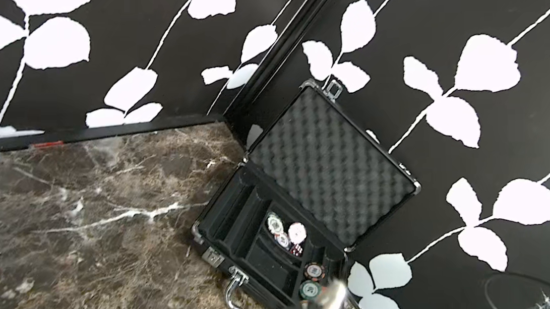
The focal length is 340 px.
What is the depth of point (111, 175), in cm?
52.1
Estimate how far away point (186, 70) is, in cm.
63.9
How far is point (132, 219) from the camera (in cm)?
49.9
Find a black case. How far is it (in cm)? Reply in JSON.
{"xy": [316, 172], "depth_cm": 69.7}
